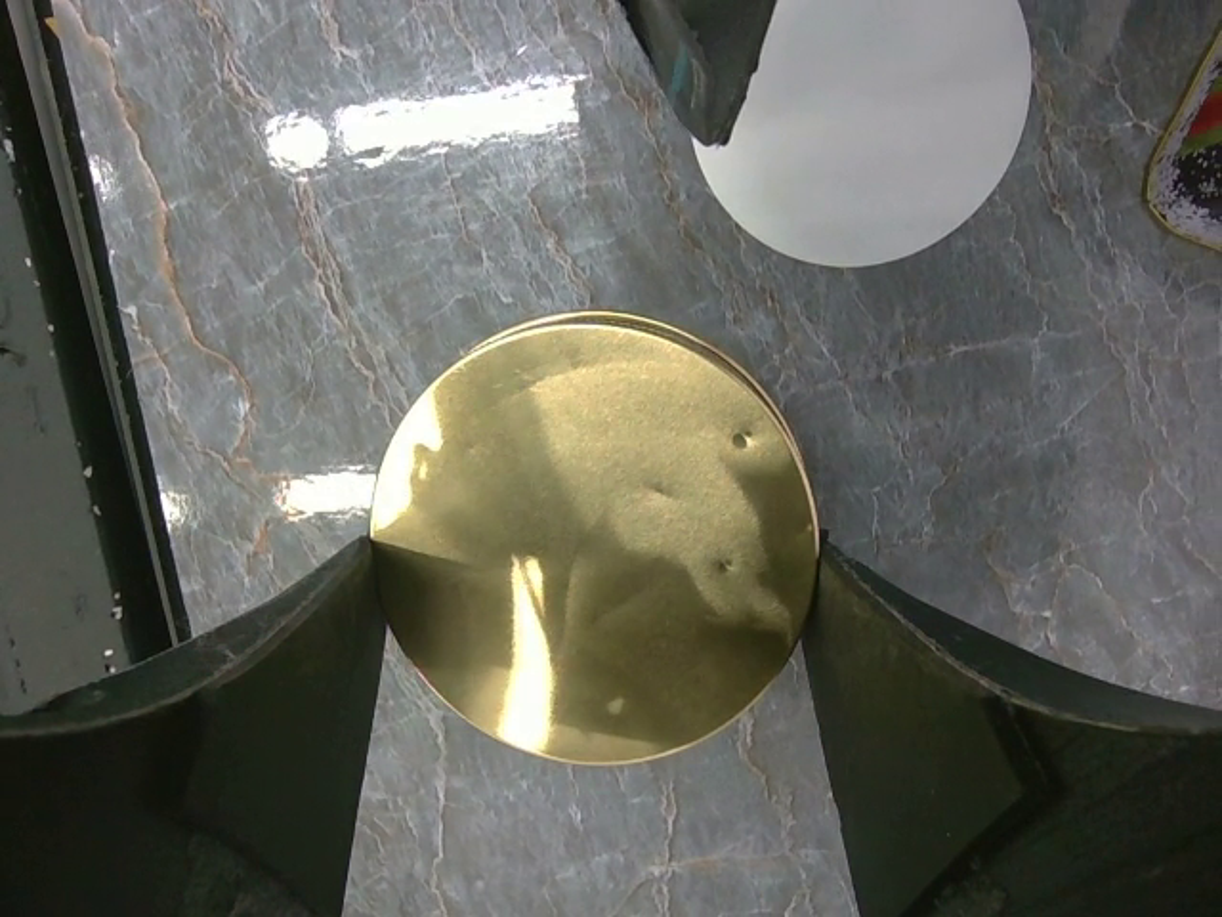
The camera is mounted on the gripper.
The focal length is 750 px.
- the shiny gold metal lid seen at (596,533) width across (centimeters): 7.9
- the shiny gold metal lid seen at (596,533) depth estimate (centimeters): 13.1
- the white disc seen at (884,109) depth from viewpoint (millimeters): 180
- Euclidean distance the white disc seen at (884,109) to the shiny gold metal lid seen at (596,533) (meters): 0.129
